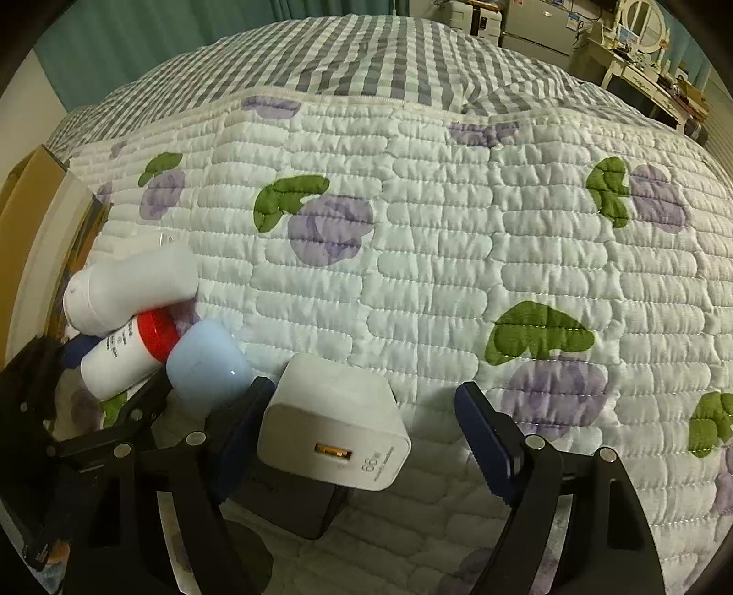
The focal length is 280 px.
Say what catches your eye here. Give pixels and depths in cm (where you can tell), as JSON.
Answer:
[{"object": "cluttered white dressing table", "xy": [642, 68]}, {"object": "white quilt", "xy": [412, 274], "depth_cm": 13.6}, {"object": "oval mirror", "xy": [639, 18]}, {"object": "grey-and-white checked cover", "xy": [366, 60]}]

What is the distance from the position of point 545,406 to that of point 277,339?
129 mm

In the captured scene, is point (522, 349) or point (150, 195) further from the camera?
point (150, 195)

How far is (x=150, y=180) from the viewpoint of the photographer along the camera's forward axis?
16.0 cm

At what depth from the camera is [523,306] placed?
112mm

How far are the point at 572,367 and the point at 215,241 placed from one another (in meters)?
0.196

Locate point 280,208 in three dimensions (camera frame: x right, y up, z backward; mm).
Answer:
(-48, 56, -148)

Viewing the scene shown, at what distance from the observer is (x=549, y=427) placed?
0.293ft

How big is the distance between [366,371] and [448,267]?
6.2 cm

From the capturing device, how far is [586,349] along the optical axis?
0.306 feet

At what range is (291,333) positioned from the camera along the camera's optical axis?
0.139 meters

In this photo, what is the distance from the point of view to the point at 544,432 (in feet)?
0.294

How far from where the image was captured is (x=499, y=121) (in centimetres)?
13.4

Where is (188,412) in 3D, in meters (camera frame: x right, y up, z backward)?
(-0.103, -0.060, -0.132)

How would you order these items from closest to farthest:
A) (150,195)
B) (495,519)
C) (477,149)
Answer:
(495,519), (477,149), (150,195)

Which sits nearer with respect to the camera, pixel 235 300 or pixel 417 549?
pixel 417 549

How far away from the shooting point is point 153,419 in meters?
0.117

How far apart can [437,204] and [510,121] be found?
0.080m
